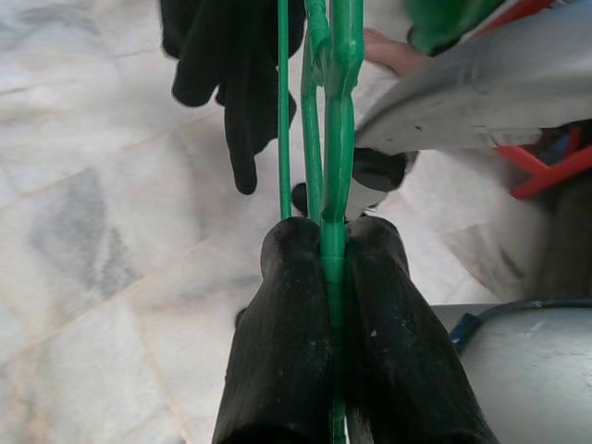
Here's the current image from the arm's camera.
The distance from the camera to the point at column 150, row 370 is 27.2 inches.
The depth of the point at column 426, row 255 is 35.0 inches.
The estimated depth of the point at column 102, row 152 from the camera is 29.9 inches.
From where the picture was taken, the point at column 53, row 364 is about 25.8 inches away.
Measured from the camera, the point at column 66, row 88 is 31.3 inches away.
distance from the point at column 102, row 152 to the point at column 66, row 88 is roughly 7.1 inches
